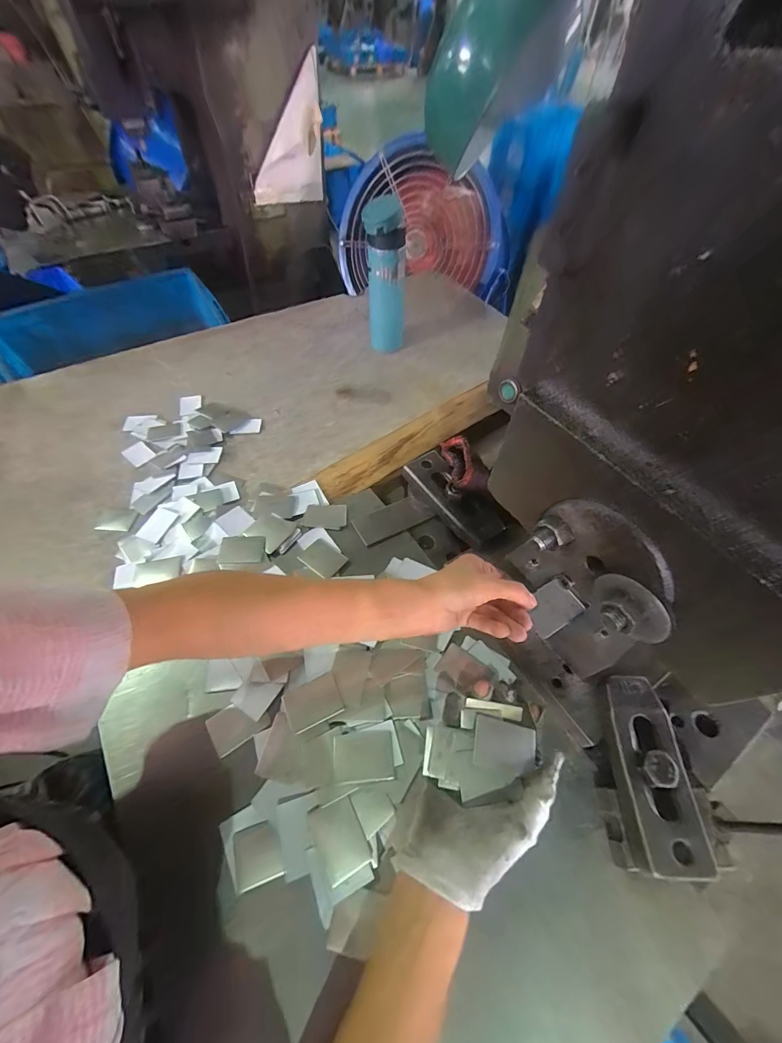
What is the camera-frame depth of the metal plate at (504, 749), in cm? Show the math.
Edge pixels: (474, 739), (536, 756)
Real size across the view ≈ 5.0 cm
Size in the image = √((536 - 474)² + (756 - 739)²) = 64 px
Focal length ≈ 380 px
Depth = focal length · real size / size in the image = 380 · 5.0 / 64 = 29.7 cm
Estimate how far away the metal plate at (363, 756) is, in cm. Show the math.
Edge pixels: (332, 756), (394, 756)
Real size across the view ≈ 5.1 cm
Size in the image = 394 - 332 = 62 px
Depth = focal length · real size / size in the image = 380 · 5.1 / 62 = 31.3 cm
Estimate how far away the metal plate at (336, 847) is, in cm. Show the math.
Edge pixels: (324, 805), (353, 875)
Real size across the view ≈ 5.7 cm
Size in the image = √((353 - 324)² + (875 - 805)²) = 76 px
Depth = focal length · real size / size in the image = 380 · 5.7 / 76 = 28.5 cm
